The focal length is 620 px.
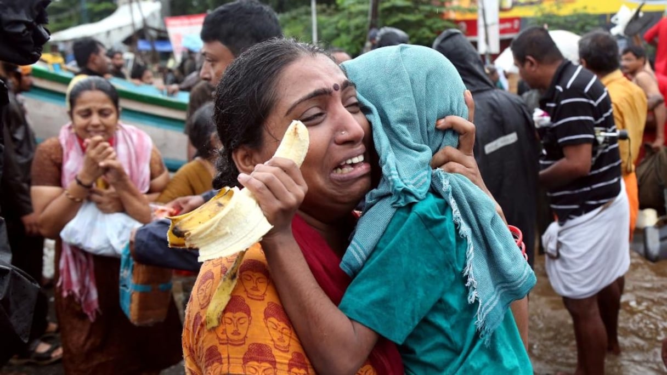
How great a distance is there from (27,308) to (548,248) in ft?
11.3

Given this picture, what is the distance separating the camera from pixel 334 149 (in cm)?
137

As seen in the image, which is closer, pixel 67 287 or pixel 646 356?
pixel 67 287

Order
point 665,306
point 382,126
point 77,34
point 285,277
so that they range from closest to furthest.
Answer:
point 285,277, point 382,126, point 665,306, point 77,34

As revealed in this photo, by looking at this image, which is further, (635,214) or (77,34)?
(77,34)

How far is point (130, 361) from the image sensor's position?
363 cm

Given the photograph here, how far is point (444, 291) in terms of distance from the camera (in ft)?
4.33

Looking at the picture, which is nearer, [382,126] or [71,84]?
[382,126]

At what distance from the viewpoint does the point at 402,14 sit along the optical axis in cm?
1431

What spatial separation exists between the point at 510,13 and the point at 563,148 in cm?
1722

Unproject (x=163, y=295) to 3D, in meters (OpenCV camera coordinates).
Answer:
(-0.84, 0.54, 3.07)

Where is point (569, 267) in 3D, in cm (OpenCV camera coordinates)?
(157, 53, 412)

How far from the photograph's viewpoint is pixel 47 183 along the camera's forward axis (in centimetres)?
340

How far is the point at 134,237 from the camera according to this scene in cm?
266

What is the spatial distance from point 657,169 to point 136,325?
4460mm

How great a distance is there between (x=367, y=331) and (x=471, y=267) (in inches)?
10.2

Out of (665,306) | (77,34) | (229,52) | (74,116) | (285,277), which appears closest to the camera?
(285,277)

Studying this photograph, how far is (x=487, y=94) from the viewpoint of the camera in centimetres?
341

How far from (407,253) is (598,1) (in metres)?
21.1

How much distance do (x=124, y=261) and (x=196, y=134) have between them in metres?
0.87

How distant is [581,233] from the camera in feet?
13.2

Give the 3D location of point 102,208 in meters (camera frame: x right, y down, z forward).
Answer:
(-1.25, 0.11, 3.36)

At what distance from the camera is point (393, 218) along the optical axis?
1.34 m
